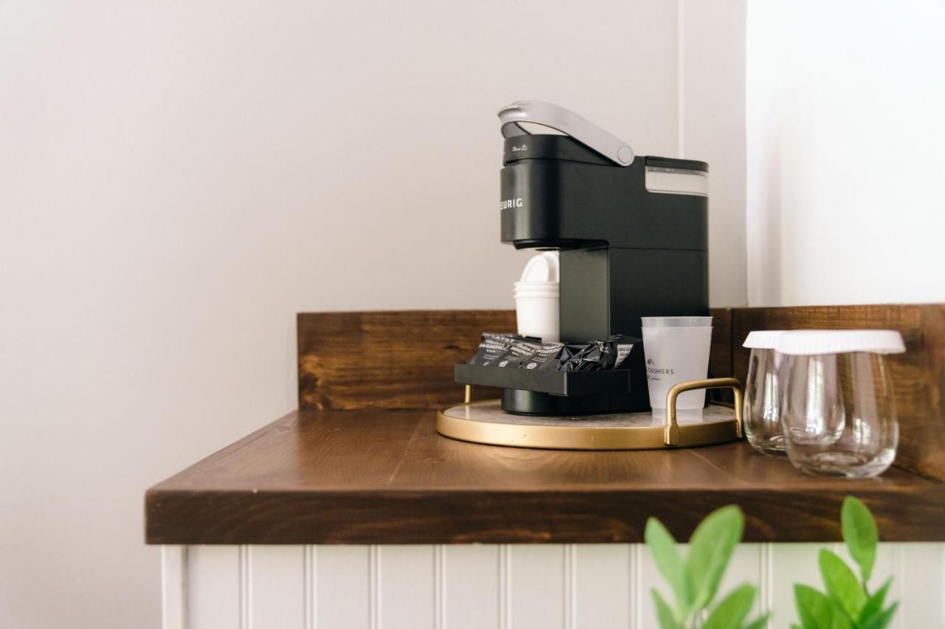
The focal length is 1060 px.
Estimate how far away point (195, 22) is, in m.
1.343
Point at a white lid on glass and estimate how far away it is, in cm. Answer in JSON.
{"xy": [839, 342], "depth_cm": 81.2}
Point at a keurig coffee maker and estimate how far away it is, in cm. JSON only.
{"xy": [599, 251], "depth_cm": 108.4}
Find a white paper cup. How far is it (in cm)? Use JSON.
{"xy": [675, 358], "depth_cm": 104.2}
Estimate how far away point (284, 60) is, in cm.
134.4
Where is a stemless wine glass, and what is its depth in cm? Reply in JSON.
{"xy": [839, 400], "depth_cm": 84.0}
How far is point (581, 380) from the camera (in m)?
0.975
